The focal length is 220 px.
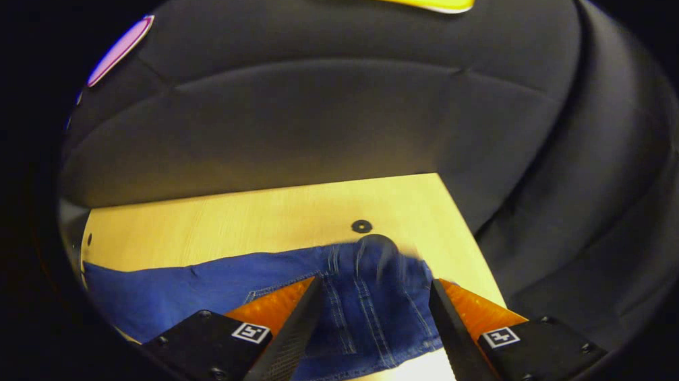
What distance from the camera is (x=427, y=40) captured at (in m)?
0.15

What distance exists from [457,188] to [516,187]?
0.15 m

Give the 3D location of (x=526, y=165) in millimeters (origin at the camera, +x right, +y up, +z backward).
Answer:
(345, 56, -290)

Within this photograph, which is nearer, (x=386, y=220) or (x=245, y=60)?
(x=245, y=60)

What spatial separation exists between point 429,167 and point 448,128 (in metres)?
0.08

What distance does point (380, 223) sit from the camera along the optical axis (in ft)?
0.89

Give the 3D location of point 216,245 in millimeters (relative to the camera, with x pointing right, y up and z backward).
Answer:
(-186, -89, -275)

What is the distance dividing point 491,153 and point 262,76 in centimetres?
33.7

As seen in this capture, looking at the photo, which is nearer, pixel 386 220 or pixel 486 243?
pixel 386 220

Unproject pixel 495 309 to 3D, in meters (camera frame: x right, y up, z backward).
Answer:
(0.079, -0.072, -0.075)

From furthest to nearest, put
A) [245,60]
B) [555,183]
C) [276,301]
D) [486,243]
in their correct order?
1. [486,243]
2. [555,183]
3. [245,60]
4. [276,301]

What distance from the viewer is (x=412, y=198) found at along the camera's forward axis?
0.29 metres

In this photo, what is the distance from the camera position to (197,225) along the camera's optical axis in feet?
0.99

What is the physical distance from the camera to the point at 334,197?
1.027 feet

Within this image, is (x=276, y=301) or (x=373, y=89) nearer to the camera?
(x=276, y=301)

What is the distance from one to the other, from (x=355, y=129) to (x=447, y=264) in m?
0.21

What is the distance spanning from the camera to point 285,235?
27.7 cm

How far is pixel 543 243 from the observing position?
0.922 ft

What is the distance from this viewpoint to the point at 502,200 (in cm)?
36.8

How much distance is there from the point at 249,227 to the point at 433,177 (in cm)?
29.2

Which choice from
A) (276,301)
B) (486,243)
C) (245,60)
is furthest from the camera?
(486,243)

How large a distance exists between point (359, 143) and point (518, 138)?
26.0 centimetres

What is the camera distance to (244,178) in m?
0.30
